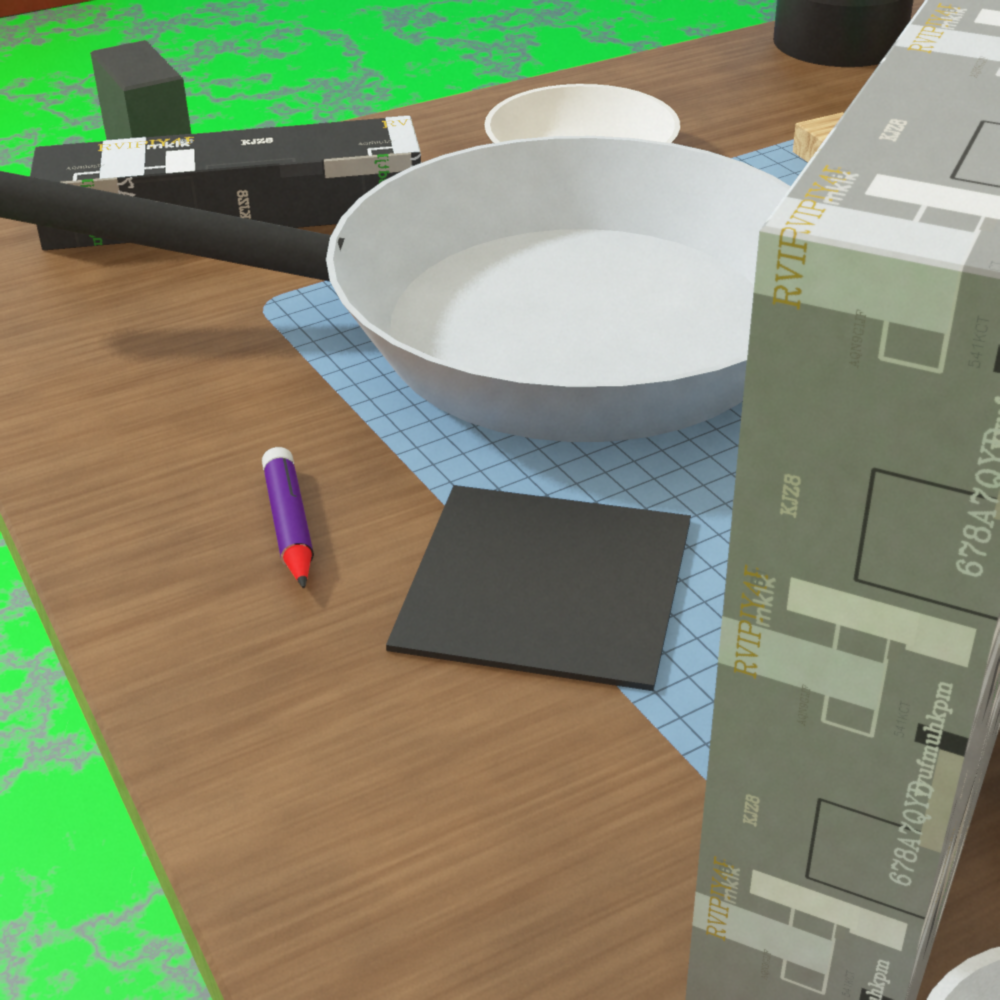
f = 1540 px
Estimate how far from the lens the marker at x=288, y=512 is.
(A) 62 cm (B) 30 cm
Answer:
A
How far apart, point to point, are the spot at pixel x=663, y=874 and the spot at pixel x=695, y=124?
(A) 57 cm (B) 33 cm (C) 19 cm
Answer:
A
Give the depth of the spot at pixel x=695, y=124 relative to the camera.
(A) 152 cm (B) 93 cm
Answer:
B
Checking: how far is the marker at x=288, y=512 from the tile at x=545, y=587?
(A) 11 cm (B) 5 cm (C) 8 cm
Answer:
A
What's the distance from my viewpoint to the pan at x=512, y=275?
(A) 78 cm (B) 141 cm
Answer:
A
Depth comparison between the box at x=238, y=171 and the tile at x=545, y=587: which is farther?
(A) the tile (B) the box
Answer:
B
